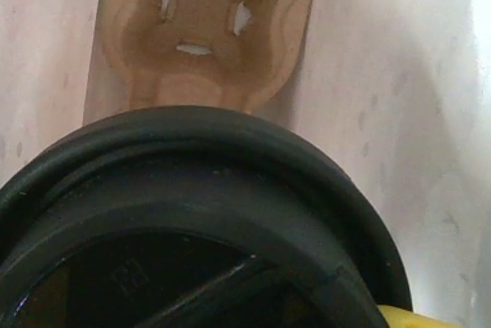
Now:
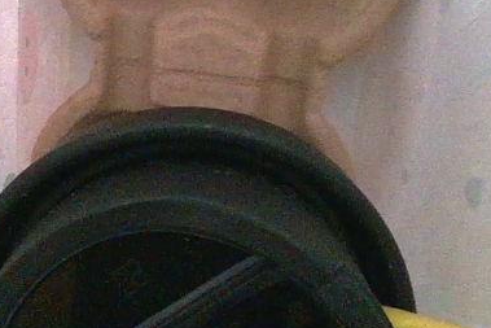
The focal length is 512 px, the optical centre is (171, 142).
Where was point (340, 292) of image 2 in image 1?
on the gripper
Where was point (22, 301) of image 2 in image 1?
on the gripper
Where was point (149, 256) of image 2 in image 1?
on the gripper
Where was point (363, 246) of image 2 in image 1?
on the gripper
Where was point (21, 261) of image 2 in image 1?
on the gripper
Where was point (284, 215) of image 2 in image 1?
on the gripper
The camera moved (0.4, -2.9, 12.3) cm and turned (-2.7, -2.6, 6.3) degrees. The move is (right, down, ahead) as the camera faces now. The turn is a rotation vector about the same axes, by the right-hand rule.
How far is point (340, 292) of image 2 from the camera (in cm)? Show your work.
In image 1: it moves with the camera, so can't triangulate
Depth ≈ 7.2 cm
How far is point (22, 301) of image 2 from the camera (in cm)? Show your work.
In image 1: it moves with the camera, so can't triangulate
Depth ≈ 7.6 cm
